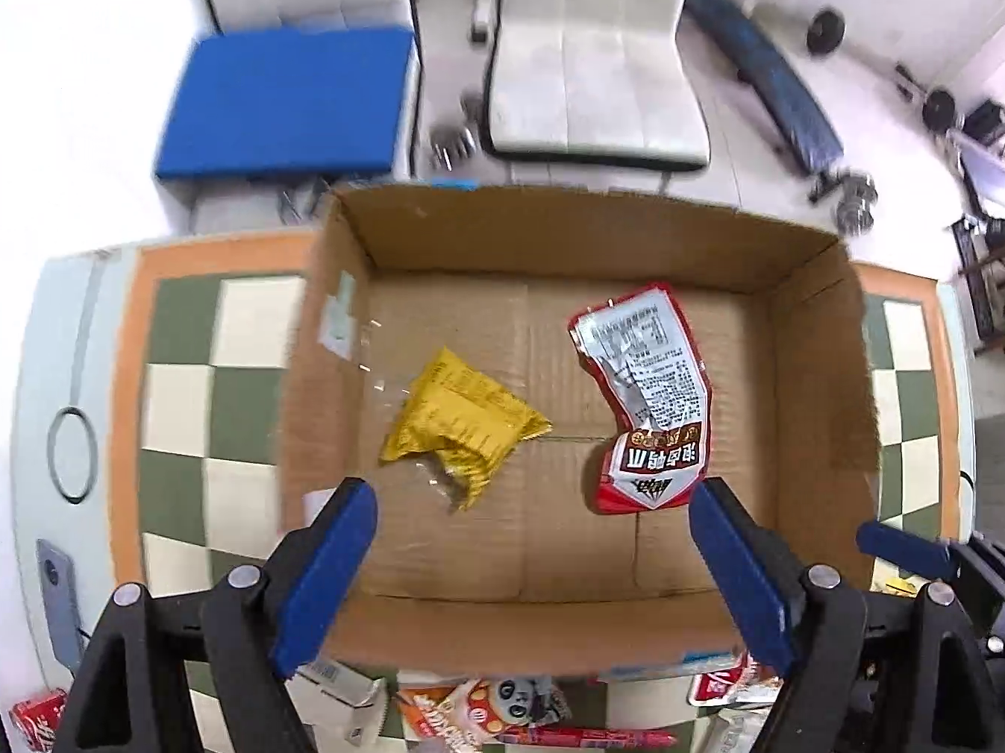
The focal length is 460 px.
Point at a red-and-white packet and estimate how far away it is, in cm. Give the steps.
Position in the image: (651, 394)
Endpoints: (628, 294), (664, 508)
Apparent span = sqrt((664 - 628)**2 + (508 - 294)**2) = 217 px
Physical span ~ 15.1 cm
Distance from the camera = focal length * physical span / apparent span = 460 * 15.1 / 217 = 32.0 cm
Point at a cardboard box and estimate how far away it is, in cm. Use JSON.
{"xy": [528, 625], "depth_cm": 23.8}
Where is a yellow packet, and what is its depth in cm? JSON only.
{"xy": [465, 428], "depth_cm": 26.8}
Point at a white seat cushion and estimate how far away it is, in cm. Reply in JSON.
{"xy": [595, 44], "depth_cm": 77.8}
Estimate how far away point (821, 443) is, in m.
0.272
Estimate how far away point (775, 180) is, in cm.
123.8
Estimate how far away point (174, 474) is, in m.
0.278
